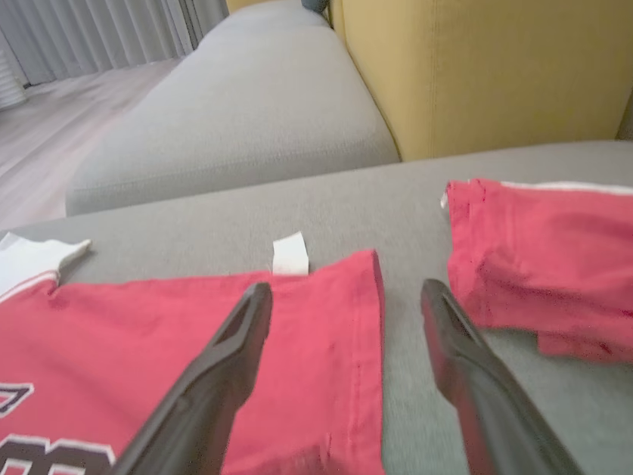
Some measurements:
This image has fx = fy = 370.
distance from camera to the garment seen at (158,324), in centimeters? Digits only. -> 25.4
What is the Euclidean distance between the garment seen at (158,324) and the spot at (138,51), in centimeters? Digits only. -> 386.8
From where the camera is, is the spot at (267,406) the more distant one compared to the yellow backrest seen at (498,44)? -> no
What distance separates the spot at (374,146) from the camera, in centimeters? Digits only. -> 60.1
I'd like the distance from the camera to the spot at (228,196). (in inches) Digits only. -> 16.4
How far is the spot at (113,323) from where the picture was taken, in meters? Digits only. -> 0.262
